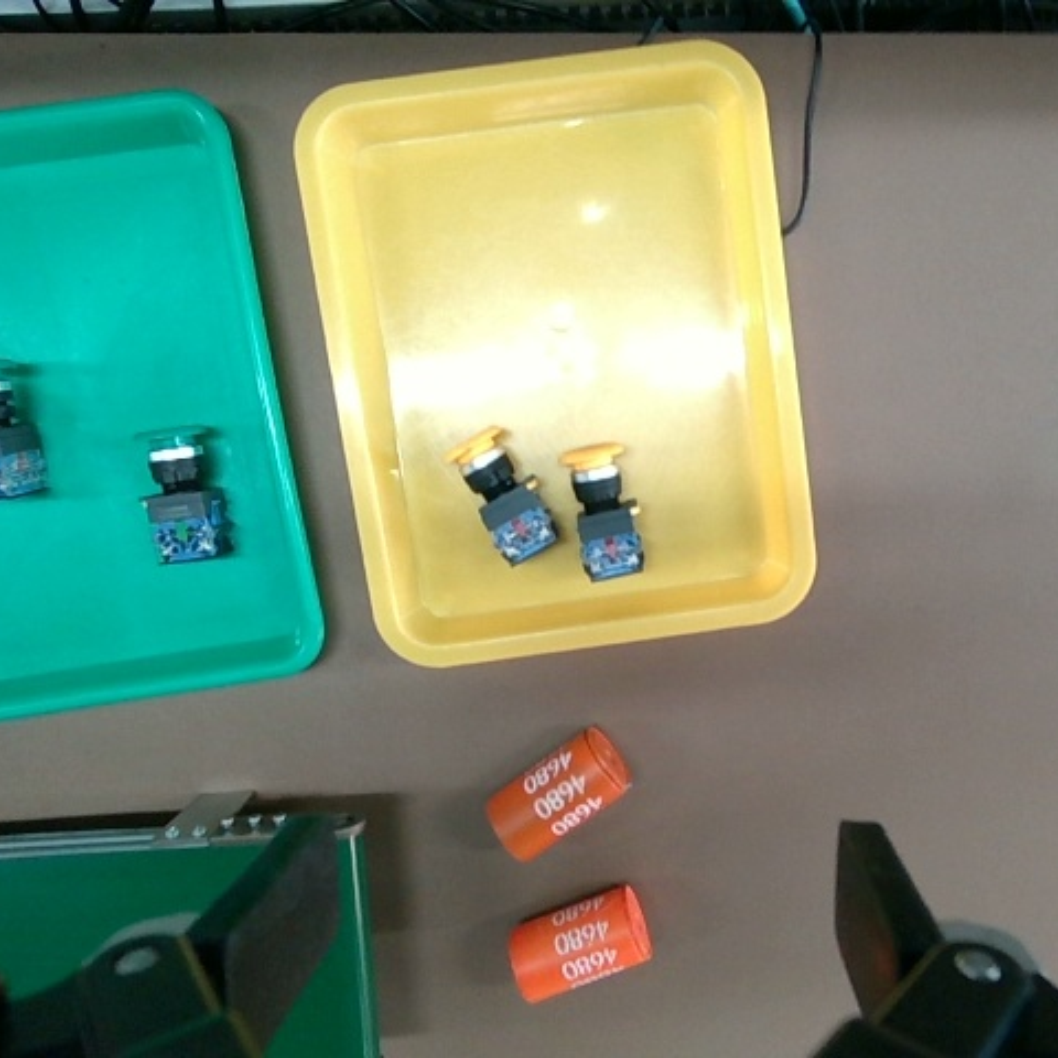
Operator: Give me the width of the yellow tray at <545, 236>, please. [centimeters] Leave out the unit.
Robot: 26.1
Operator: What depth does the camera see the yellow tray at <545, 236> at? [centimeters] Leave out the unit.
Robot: 50.5
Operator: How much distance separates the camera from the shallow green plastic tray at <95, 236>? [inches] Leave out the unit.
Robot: 19.4
